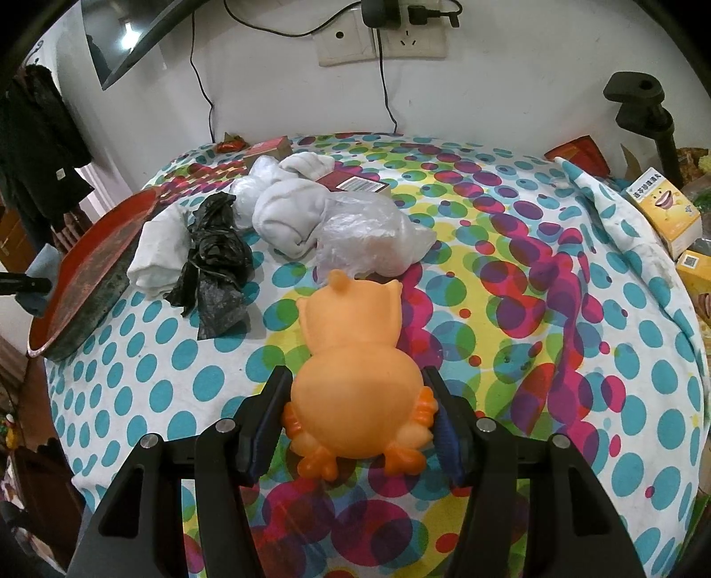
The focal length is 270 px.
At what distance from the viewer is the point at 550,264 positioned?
0.150 meters

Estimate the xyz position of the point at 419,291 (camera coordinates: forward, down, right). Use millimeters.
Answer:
(160, -6, 38)

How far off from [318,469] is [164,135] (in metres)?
0.781

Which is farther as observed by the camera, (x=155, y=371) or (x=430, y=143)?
(x=430, y=143)

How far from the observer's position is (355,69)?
0.264 metres

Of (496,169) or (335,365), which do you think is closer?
(335,365)

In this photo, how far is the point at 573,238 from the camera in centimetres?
14.4

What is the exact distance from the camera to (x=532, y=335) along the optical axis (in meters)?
0.123

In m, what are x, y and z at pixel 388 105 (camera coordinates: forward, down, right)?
(0.295, -0.262, 0.045)

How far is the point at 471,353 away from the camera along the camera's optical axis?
129 millimetres

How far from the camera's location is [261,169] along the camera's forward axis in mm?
227

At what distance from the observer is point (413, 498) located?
0.092 m

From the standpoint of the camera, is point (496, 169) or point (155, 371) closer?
point (155, 371)

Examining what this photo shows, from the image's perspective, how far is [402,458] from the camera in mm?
77

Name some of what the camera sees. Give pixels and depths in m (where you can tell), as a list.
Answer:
- round table [511, 338]: 0.129 m
- red tray [76, 276]
- wrapper [229, 143]: 0.417 m
- red box [356, 183]: 0.193 m
- clear bag [373, 236]
- black bag [213, 262]: 0.158 m

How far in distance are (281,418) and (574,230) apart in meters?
0.220

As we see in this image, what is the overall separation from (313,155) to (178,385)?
214 mm

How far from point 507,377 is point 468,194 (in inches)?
6.60
